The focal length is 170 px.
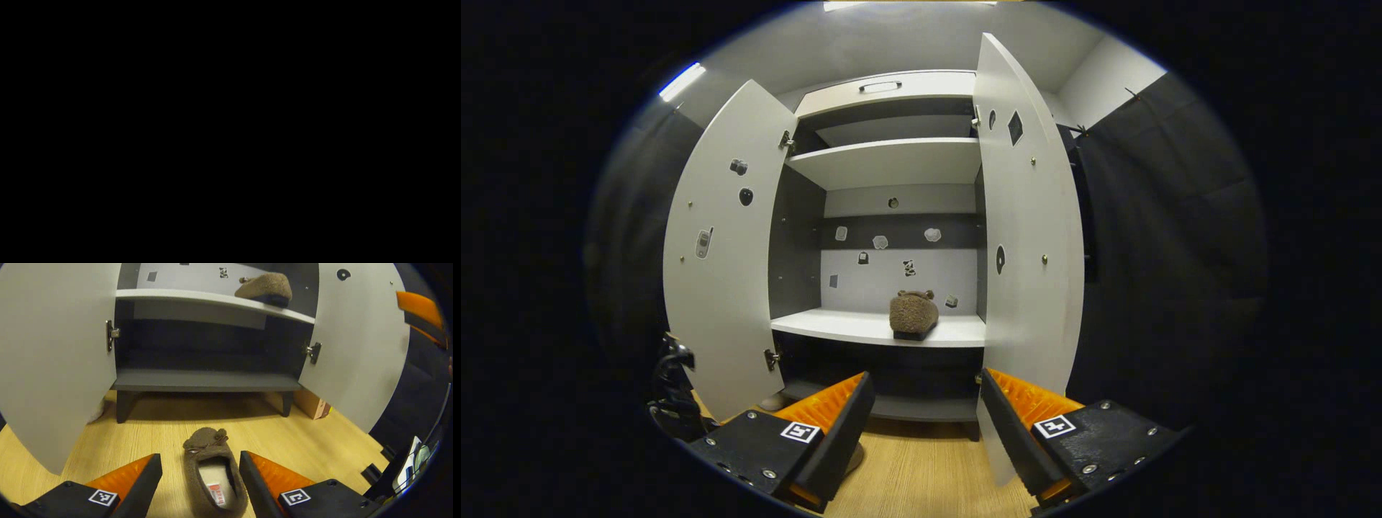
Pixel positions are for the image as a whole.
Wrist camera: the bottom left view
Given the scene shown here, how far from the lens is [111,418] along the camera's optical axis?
0.344m

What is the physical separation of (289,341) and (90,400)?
578 millimetres

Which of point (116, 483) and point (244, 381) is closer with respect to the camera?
point (116, 483)

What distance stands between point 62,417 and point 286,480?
22.2 centimetres

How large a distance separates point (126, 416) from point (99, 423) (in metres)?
0.077

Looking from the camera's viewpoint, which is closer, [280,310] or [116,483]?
[116,483]

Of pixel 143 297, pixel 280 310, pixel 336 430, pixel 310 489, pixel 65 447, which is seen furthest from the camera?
pixel 336 430

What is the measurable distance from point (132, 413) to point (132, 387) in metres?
0.127

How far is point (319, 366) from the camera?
15.83 inches

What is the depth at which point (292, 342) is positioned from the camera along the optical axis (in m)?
0.514

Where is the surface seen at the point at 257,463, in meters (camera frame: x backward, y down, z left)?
(-0.131, 0.071, -0.029)

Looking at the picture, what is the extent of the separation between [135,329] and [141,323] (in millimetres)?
37

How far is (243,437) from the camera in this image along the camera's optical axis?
40.3 centimetres

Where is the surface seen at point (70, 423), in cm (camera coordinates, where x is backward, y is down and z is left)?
(-13.1, 5.1, 18.1)

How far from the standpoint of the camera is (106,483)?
0.077 metres

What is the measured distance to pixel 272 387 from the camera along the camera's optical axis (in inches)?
16.55

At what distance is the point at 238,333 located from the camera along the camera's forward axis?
2.167 feet

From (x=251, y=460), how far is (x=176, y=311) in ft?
1.977

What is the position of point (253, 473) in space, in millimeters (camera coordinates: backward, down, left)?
(-116, 73, -23)

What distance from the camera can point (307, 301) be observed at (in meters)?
0.406

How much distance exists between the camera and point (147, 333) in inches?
21.93

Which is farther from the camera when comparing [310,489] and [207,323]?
[207,323]

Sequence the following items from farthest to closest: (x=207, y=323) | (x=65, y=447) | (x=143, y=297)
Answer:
(x=207, y=323) → (x=143, y=297) → (x=65, y=447)
